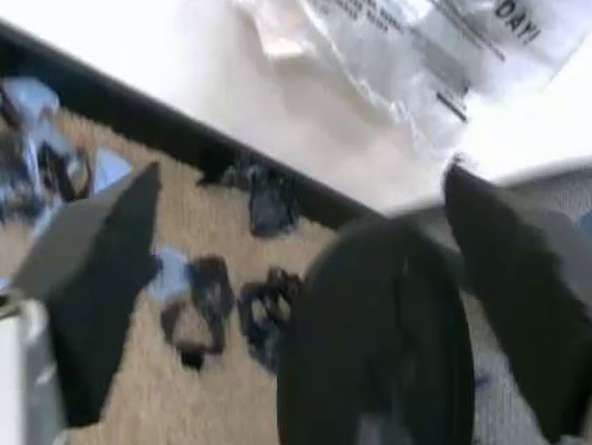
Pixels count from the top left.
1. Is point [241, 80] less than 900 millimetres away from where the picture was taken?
Yep
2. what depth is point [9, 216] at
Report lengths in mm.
377 millimetres
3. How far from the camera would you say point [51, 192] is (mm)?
404 millimetres
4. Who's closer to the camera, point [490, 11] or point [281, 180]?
Point [490, 11]
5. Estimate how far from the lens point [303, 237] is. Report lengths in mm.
607 millimetres
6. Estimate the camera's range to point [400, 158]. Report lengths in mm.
585 millimetres
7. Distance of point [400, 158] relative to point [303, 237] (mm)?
145 millimetres
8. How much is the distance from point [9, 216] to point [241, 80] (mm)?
238 millimetres
